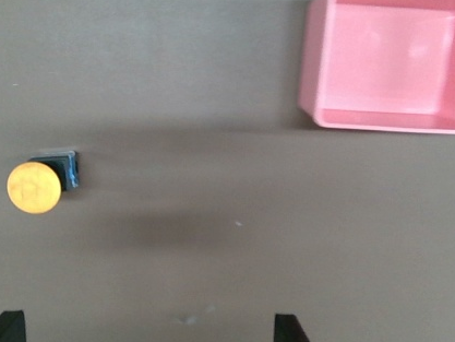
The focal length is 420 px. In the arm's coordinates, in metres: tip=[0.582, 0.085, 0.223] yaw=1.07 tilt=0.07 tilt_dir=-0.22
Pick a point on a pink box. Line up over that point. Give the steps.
Pink box: pixel (410, 54)
Where the gripper would land: (162, 189)
Error right in the image ≈ 0.223 m
Error up in the image ≈ 0.120 m
Image right, in the arm's axes = (cos(yaw), sin(yaw)) = (cos(1.07), sin(1.07)) = (0.480, 0.877)
Image up, in the arm's axes = (-sin(yaw), cos(yaw)) = (-0.877, 0.480)
Move = error right * image right + error up * image up = 0.223 * (0.480, 0.877) + 0.120 * (-0.877, 0.480) = (0.002, 0.253) m
Target = tip + move = (0.582, 0.085) + (0.002, 0.253) = (0.584, 0.338) m
Distance to move = sqrt(0.002^2 + 0.253^2) = 0.253 m
Lined up before moving (within 0.02 m)? 0.253 >= 0.02, so no
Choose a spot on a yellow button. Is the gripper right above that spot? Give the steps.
Yellow button: pixel (34, 188)
Where the gripper would land: (162, 189)
Error right in the image ≈ -0.092 m
Error up in the image ≈ 0.020 m
Image right, in the arm's axes = (cos(yaw), sin(yaw)) = (cos(1.07), sin(1.07)) = (0.480, 0.877)
Image up, in the arm's axes = (-sin(yaw), cos(yaw)) = (-0.877, 0.480)
Move = error right * image right + error up * image up = -0.092 * (0.480, 0.877) + 0.020 * (-0.877, 0.480) = (-0.062, -0.071) m
Target = tip + move = (0.582, 0.085) + (-0.062, -0.071) = (0.520, 0.014) m
Distance to move = sqrt((-0.062)^2 + (-0.071)^2) = 0.094 m
Lined up (within 0.02 m)? 0.094 >= 0.02, so no
